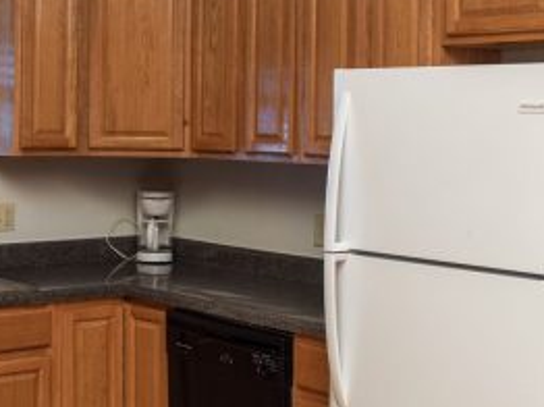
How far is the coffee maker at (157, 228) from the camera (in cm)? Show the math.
Edges: (155, 190), (154, 265)
Actual span ≈ 30.0 cm
Apparent span = sqrt((155 - 154)^2 + (265 - 190)^2) = 75 px
Focal length ≈ 1160 px
Distance = focal length * actual span / apparent span = 1160 * 30.0 / 75 = 464.0 cm
